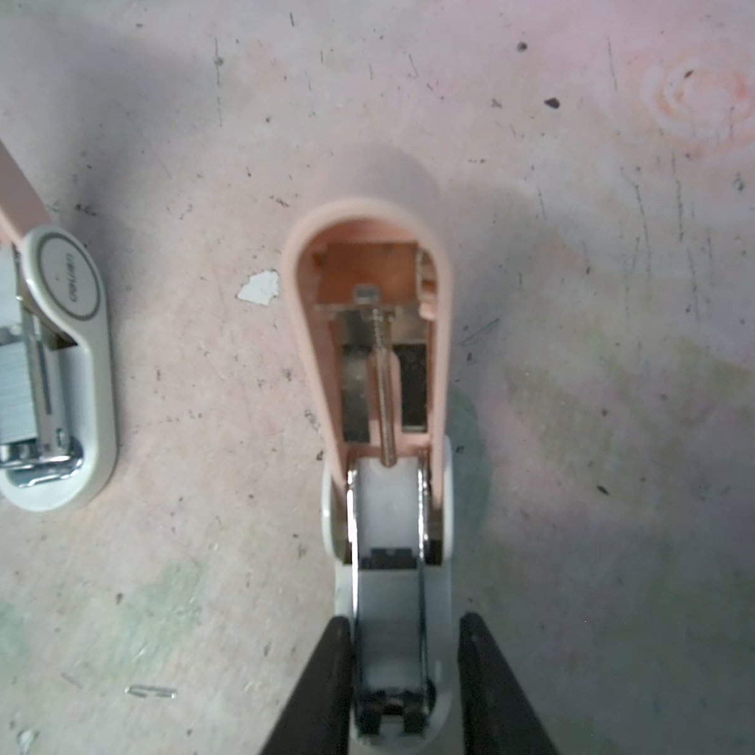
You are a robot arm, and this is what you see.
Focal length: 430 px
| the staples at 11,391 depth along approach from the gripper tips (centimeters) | 3.2 |
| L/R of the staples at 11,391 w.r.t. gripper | left |
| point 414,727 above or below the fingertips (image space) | below |
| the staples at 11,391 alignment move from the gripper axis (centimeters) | 9.3 to the left, 4.2 up |
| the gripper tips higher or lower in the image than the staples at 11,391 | lower |
